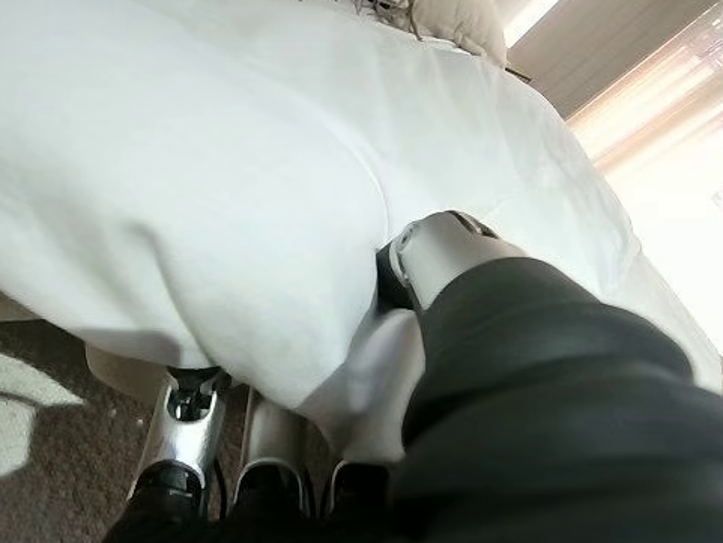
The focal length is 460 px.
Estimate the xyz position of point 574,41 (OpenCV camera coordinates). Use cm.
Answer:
(116.8, -127.8, 273.6)

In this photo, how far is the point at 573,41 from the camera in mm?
2741

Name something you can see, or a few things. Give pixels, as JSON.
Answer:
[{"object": "duvet", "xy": [142, 161]}]

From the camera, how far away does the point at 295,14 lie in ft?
1.84

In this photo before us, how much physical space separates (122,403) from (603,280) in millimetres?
859

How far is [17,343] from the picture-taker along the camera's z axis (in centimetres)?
22.5

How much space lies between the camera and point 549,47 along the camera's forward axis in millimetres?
2809

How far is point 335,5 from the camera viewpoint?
990 millimetres

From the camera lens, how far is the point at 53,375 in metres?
0.23

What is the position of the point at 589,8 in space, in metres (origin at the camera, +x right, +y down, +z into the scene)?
(1.190, -1.392, 2.614)

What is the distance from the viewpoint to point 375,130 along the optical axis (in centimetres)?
54.6

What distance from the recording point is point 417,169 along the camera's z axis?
56.6cm
